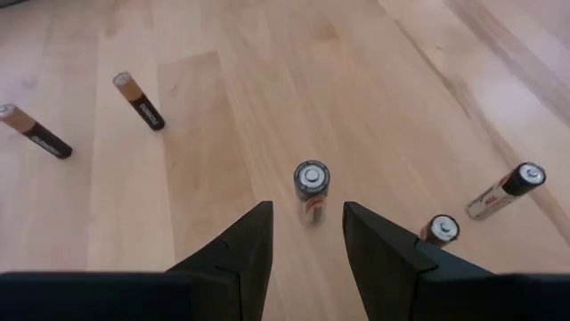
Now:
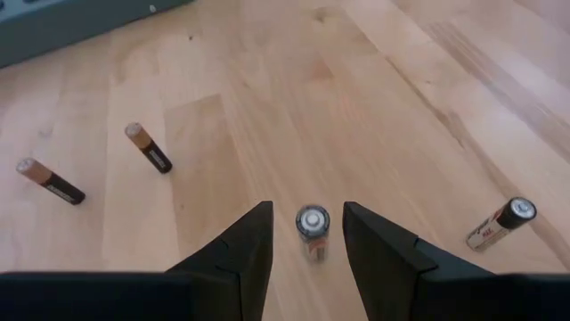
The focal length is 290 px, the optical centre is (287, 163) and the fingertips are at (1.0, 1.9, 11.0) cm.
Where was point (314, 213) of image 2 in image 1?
[314, 169]
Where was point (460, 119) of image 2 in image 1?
[468, 87]
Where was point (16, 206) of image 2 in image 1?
out of view
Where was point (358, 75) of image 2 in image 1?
[365, 37]
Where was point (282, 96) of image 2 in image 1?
[284, 56]
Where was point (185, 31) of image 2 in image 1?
out of view
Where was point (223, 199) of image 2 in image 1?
[218, 159]
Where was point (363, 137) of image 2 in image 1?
[367, 101]
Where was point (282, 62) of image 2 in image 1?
[285, 21]
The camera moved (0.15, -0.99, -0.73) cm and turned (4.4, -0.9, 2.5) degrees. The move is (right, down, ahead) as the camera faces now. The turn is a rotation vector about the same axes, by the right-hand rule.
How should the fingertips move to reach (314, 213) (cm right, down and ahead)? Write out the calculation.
Match in image 1: (314, 169)
Lens distortion: small
With the camera's turn undone = (314, 169) rotated by (-4.4, 0.9, -2.5) degrees = (319, 190)
Parallax in y = 190 - 213 = -23 px
Pixels from centre = 190 - 163 = 27 px
Depth = (focal length * move down - pixels from centre * move ahead) / parallax = (290 * (-0.99) - 27 * (-0.73)) / (-23) = (-287.1 - (-19.71)) / (-23) = -267.39 / (-23) = 11.6 cm
Right of the camera = (x - centre x) * depth / focal length = (314 - 287) * 11.6 / 290 = 1.1 cm
Down from the camera = (y - centre y) * depth / focal length = (213 - 163) * 11.6 / 290 = 2.0 cm
From the fingertips = (right, down, depth) - fingertips = (1.1, 2.0, 11.6) - (1.0, 1.9, 11.0) = (0.1, 0.1, 0.6) cm
Would the fingertips close on that exact spot? maybe
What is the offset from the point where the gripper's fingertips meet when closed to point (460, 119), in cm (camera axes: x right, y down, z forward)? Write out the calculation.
Match in image 1: (468, 87)
Lens distortion: small
With the camera's turn undone = (468, 87) rotated by (-4.4, 0.9, -2.5) degrees = (468, 102)
Parallax in y = 102 - 119 = -17 px
Pixels from centre = 102 - 163 = -61 px
Depth = (focal length * move down - pixels from centre * move ahead) / parallax = (290 * (-0.99) - (-61) * (-0.73)) / (-17) = (-287.1 - 44.53) / (-17) = -331.63 / (-17) = 19.5 cm
Right of the camera ≈ 11.8 cm
Down from the camera ≈ -3.0 cm
From the fingertips = (right, down, depth) - fingertips = (11.8, -3.0, 19.5) - (1.0, 1.9, 11.0) = (10.8, -4.9, 8.5) cm
Would the fingertips close on that exact spot? no
